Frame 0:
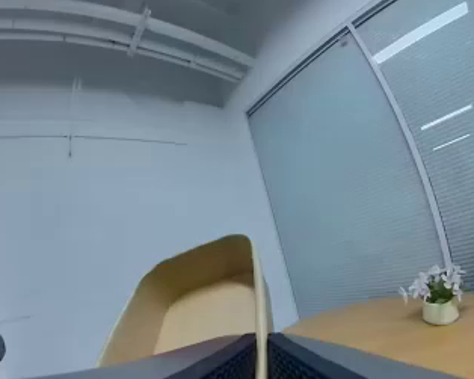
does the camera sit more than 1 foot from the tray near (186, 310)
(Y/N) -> N
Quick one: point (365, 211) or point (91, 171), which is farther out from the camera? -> point (91, 171)
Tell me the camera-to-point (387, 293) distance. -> 3.2 feet
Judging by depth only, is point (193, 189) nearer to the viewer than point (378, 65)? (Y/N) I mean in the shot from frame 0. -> N
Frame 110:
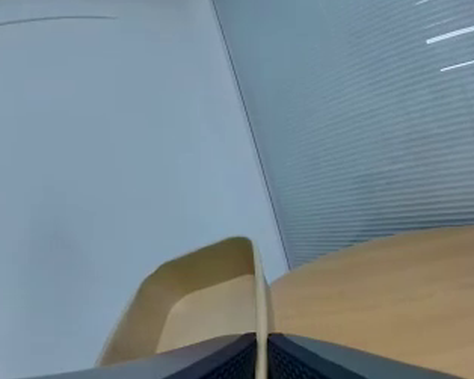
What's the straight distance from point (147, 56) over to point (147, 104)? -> 0.9 feet
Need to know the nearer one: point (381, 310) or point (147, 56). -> point (381, 310)
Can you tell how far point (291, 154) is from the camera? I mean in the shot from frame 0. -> 5.0 feet
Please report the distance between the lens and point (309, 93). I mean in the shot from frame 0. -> 4.6 feet
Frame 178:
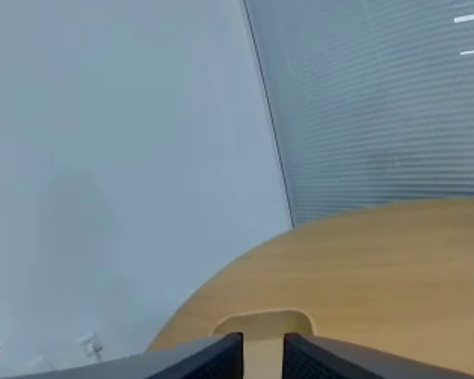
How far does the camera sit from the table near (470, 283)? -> 0.7 feet
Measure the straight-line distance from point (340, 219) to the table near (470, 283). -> 1.2 feet
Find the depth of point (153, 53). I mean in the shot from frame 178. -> 3.1 feet
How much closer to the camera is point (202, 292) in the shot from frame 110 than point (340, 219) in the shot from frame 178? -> 1.3 feet
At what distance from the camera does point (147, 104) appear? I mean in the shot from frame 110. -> 3.4 feet
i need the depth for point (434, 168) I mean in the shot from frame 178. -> 1.8 feet
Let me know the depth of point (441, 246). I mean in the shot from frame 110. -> 1.4 feet
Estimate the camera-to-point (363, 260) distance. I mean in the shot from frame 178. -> 1.2 feet
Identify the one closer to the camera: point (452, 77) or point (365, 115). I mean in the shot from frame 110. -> point (452, 77)
